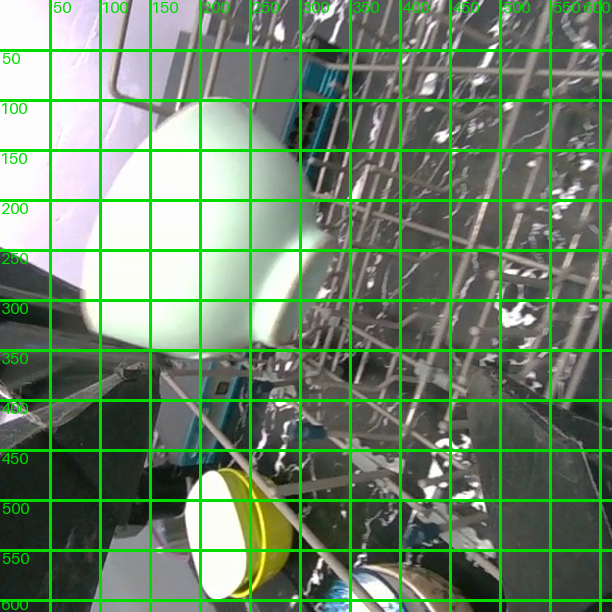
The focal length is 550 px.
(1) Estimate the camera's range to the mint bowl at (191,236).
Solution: 19.4 cm
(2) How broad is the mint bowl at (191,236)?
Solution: 8.5 cm
